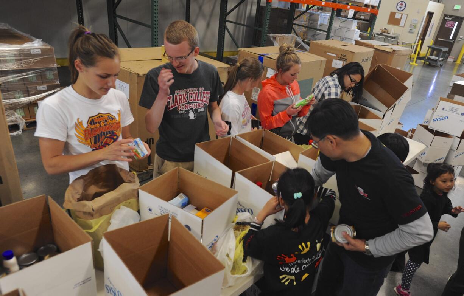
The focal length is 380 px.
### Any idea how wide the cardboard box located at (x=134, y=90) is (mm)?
approximately 992 mm

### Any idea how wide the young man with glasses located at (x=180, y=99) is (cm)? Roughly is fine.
approximately 42 cm

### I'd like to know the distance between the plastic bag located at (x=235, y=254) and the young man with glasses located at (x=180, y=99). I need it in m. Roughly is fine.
approximately 0.89 m

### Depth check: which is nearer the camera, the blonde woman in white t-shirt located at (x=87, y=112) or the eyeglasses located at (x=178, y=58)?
the blonde woman in white t-shirt

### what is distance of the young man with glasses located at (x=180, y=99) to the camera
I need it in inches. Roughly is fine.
approximately 82 in

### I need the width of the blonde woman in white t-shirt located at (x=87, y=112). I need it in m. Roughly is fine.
approximately 0.40 m

